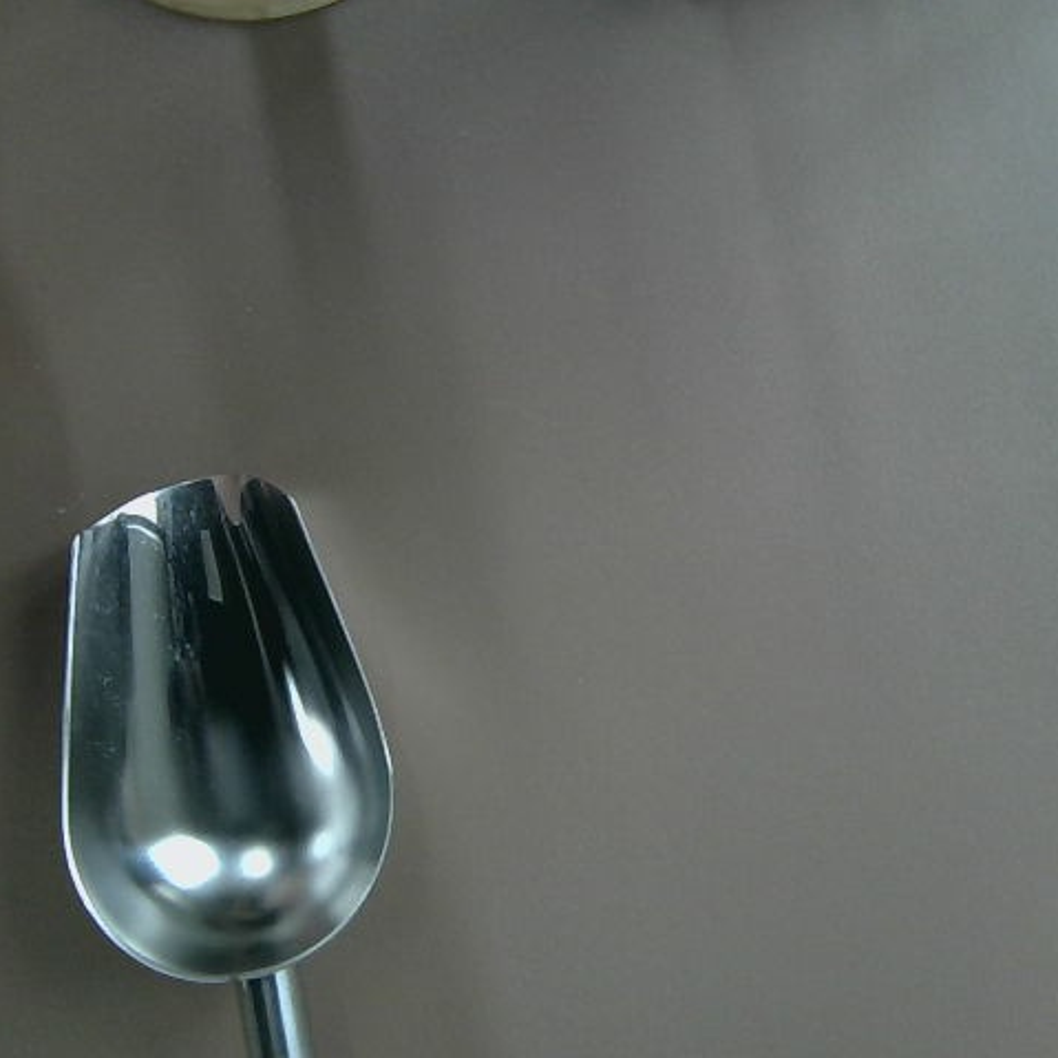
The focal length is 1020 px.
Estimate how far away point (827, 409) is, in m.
0.332
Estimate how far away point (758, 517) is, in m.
0.333
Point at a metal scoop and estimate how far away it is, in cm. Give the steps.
Location: (226, 760)
Edges: (226, 478), (226, 979)
Apparent size = 979 − 478 = 501 px
Actual size ≈ 14.9 cm
Distance = focal length × actual size / apparent size = 1020 × 14.9 / 501 = 30.3 cm
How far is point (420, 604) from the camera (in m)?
0.334
